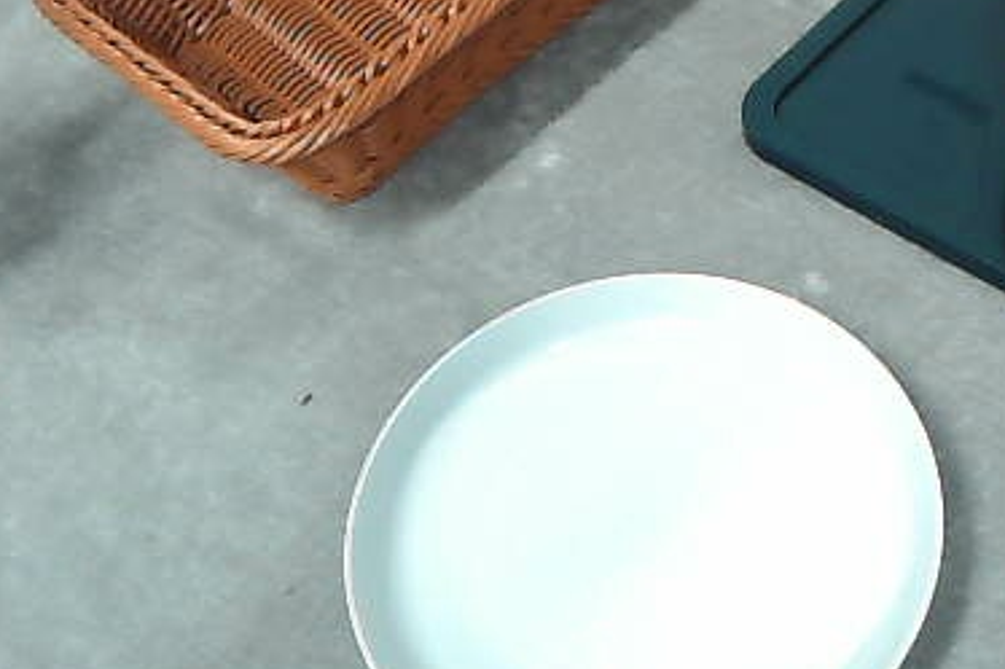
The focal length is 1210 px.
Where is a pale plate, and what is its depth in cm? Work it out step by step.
Position in the image: (662, 487)
Edges: (348, 580), (939, 496)
Apparent size = √((939 - 348)² + (580 - 496)²) = 597 px
Actual size ≈ 18.3 cm
Depth = focal length × actual size / apparent size = 1210 × 18.3 / 597 = 37.1 cm
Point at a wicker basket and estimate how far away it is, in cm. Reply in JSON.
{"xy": [315, 60], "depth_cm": 52.8}
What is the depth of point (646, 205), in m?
0.46
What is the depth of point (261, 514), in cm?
42.1
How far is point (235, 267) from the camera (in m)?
0.48
